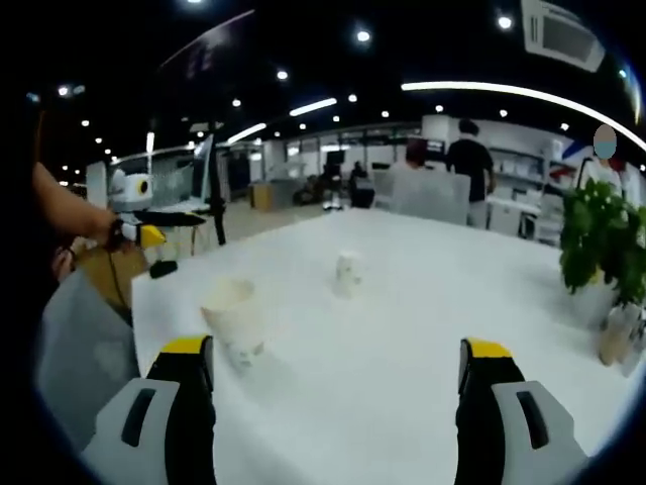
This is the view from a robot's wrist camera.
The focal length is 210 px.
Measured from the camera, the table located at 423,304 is 14 in away.
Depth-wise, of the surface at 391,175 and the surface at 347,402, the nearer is the surface at 347,402.
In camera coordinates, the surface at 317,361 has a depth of 10 in.
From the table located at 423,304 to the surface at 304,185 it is 223 in.
